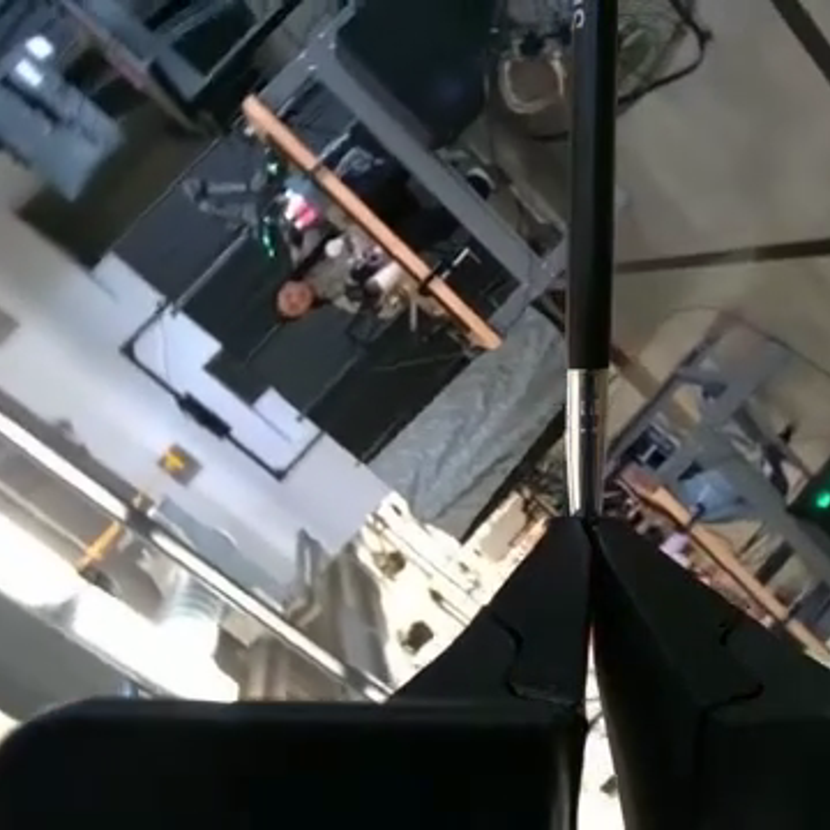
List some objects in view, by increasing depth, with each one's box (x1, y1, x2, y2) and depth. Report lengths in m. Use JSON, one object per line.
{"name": "black monitor", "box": [339, 0, 500, 148], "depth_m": 2.509}
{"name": "gray cloth", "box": [371, 311, 565, 537], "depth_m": 4.302}

